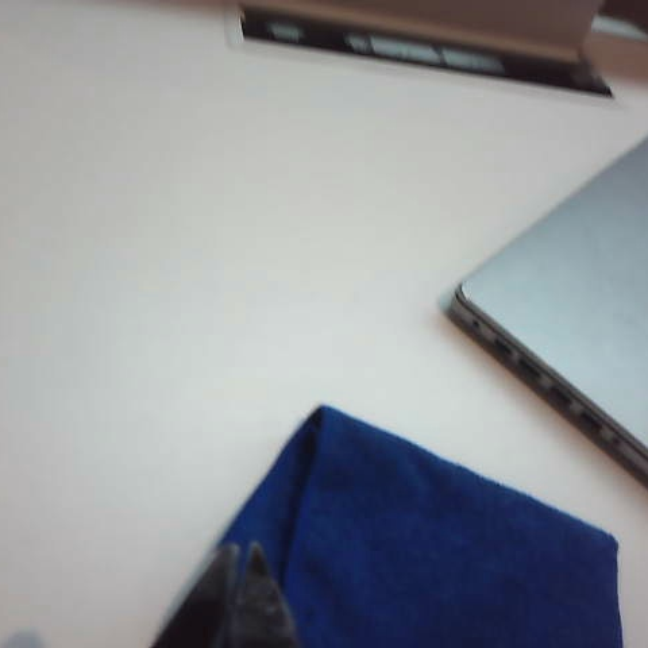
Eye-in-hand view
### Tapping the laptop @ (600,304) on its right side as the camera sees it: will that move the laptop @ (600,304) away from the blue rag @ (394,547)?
No.

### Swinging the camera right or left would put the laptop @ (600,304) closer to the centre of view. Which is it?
Right.

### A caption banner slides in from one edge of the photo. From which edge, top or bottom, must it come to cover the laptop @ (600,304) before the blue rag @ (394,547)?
Top.

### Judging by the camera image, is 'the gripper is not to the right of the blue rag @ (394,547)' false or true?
True.

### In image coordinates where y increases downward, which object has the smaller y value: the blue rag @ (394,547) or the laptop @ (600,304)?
The laptop.

